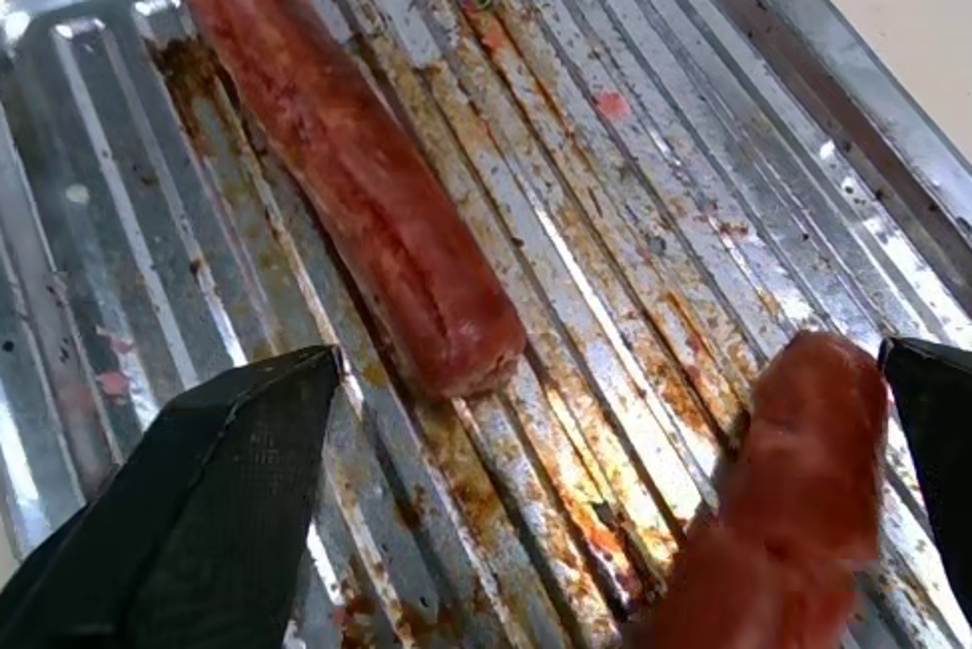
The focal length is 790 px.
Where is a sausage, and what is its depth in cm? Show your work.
Position in the image: (420, 268)
Edges: (293, 175), (392, 115)
Apparent span = sqrt((392 - 293)^2 + (175 - 115)^2) = 116 px
Actual span ≈ 1.7 cm
Distance from the camera = focal length * actual span / apparent span = 790 * 1.7 / 116 = 11.6 cm
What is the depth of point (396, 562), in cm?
10.7
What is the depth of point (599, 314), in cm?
12.6
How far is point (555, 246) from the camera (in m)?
0.130
